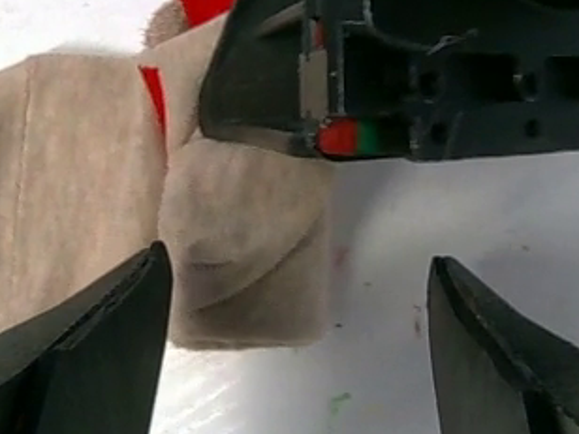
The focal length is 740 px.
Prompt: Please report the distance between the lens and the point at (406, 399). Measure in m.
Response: 0.198 m

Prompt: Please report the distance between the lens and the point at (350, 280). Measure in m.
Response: 0.202 m

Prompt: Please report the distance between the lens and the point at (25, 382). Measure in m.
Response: 0.086 m

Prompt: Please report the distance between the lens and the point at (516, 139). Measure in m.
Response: 0.112 m

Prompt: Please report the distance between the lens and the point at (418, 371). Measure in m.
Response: 0.198 m

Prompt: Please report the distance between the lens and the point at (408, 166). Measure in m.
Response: 0.202 m

